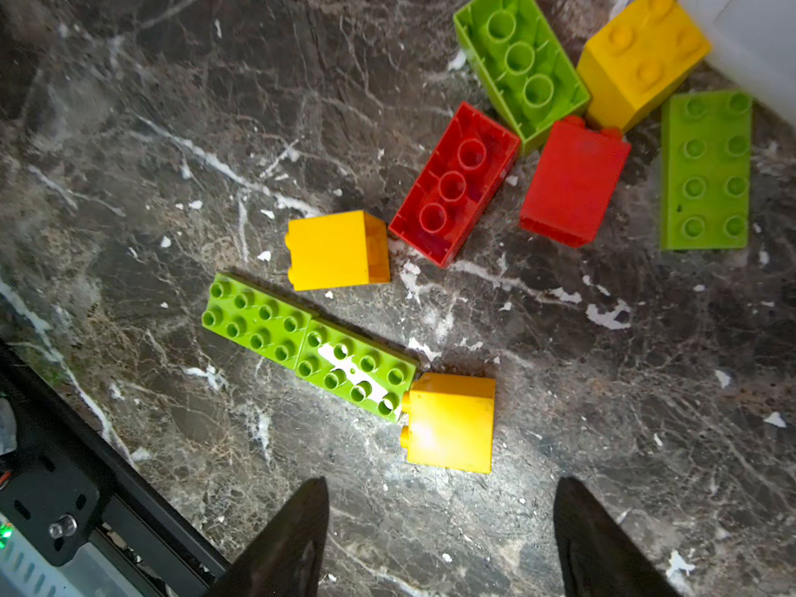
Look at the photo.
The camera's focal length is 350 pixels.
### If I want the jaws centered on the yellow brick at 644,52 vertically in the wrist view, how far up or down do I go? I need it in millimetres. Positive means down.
-106

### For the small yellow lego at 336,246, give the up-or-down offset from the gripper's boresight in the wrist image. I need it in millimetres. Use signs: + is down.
-34

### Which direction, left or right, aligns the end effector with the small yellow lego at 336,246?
left

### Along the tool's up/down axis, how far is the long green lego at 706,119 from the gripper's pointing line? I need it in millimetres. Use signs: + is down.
-84

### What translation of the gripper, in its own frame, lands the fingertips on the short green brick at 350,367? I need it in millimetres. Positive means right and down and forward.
(-45, 28, 91)

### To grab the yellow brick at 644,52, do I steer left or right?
right

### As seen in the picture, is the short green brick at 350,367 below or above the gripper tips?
above

